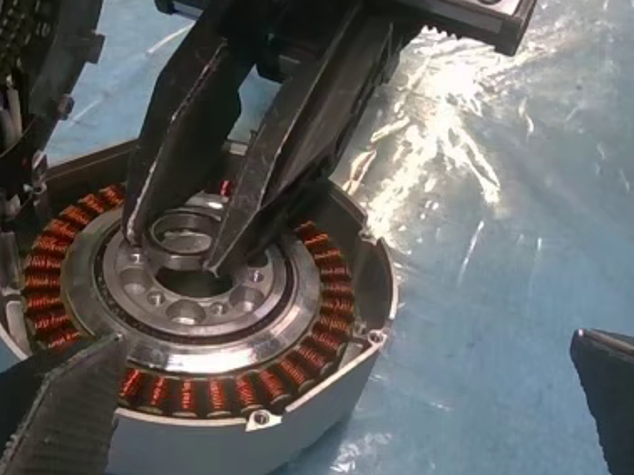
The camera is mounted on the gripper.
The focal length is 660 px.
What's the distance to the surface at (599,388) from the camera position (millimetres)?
92 millimetres.
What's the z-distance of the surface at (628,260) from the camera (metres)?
0.230 metres.
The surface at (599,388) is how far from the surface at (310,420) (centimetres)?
5.5 centimetres.
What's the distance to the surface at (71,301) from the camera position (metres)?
0.130 metres.
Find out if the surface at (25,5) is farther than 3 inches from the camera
Yes.
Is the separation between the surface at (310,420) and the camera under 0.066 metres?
No.
